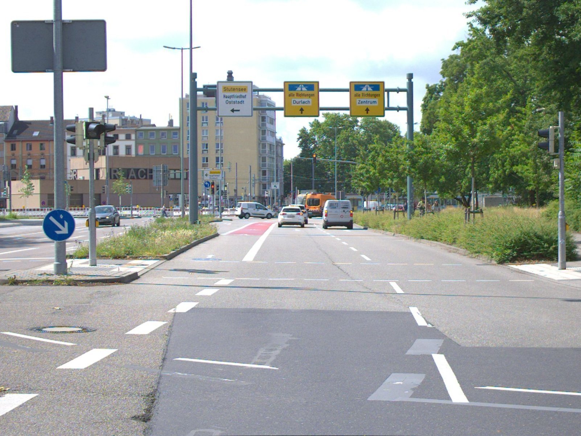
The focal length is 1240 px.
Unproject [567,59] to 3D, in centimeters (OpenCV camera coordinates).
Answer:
(1128, -642, 5057)

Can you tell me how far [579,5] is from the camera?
46.4m

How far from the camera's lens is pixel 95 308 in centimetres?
1691

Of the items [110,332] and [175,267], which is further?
[175,267]

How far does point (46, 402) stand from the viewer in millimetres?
9100

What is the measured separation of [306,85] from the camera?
201 feet

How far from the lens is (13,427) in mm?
8190

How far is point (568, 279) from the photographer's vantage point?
23908mm

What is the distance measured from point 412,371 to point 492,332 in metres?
3.72

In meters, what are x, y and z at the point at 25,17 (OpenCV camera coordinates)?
(-4.89, -3.67, 23.05)

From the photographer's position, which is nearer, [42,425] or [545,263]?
[42,425]

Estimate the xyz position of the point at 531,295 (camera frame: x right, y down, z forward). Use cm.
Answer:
(396, 127, 2043)

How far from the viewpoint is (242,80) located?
200 feet

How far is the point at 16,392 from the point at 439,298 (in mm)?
10992

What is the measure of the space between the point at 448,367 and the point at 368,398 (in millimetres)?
1915

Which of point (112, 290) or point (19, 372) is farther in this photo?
point (112, 290)

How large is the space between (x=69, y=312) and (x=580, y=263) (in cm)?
1556

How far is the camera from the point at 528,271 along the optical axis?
1044 inches

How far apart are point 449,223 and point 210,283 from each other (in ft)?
74.1

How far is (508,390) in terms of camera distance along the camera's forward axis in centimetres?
985

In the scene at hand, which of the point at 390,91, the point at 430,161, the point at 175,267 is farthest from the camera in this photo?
the point at 390,91

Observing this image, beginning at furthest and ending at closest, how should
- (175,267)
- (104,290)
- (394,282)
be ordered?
(175,267) > (394,282) > (104,290)

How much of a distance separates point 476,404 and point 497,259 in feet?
75.0
